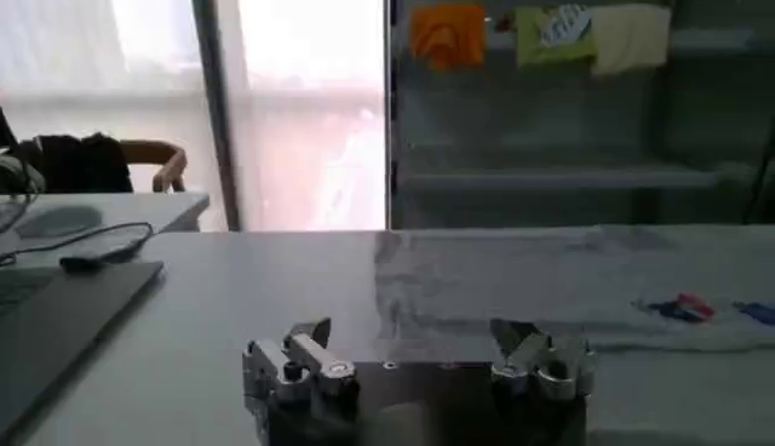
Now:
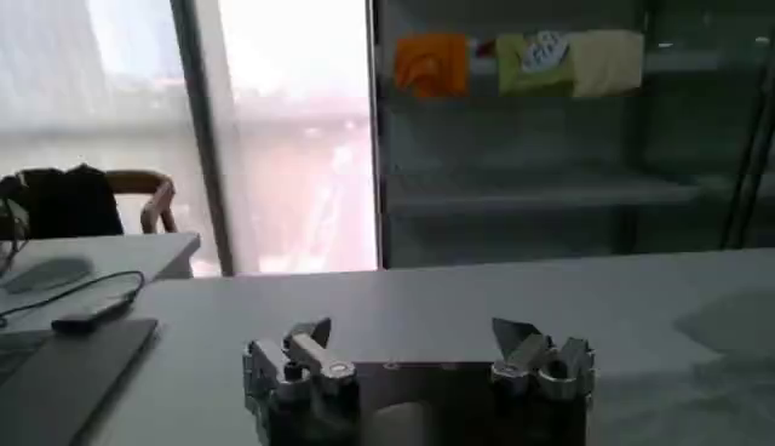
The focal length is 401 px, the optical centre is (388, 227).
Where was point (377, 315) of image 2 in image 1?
[382, 269]
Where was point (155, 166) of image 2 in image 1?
[168, 137]
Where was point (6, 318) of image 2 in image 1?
[15, 256]
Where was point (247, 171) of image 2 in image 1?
[259, 146]
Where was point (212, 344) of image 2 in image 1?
[215, 288]
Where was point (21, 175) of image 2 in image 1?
[38, 140]
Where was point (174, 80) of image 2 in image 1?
[189, 51]
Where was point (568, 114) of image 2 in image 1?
[587, 96]
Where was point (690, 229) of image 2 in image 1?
[709, 217]
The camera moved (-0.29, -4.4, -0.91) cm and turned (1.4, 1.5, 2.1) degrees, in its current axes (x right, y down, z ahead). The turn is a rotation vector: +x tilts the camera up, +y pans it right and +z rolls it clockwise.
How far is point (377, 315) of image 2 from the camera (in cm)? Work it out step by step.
In image 1: (382, 269)
Lens distortion: small
With the camera's turn undone = (382, 269) rotated by (-1.4, -1.5, -2.1) degrees = (373, 279)
Disparity in y = 279 - 315 = -36 px
Pixels from centre = 279 - 227 = 52 px
Depth = (focal length * move down - pixels from centre * move ahead) / disparity = (401 * (-4.4) - 52 * (-0.91)) / (-36) = (-1764.4 - (-47.32)) / (-36) = -1717.08 / (-36) = 47.7 cm
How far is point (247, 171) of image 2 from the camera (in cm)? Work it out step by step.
In image 1: (259, 146)
Lens distortion: small
With the camera's turn undone = (259, 146) rotated by (-1.4, -1.5, -2.1) degrees = (245, 160)
Disparity in y = 160 - 171 = -11 px
Pixels from centre = 160 - 227 = -67 px
Depth = (focal length * move down - pixels from centre * move ahead) / disparity = (401 * (-4.4) - (-67) * (-0.91)) / (-11) = (-1764.4 - 60.97) / (-11) = -1825.37 / (-11) = 165.9 cm
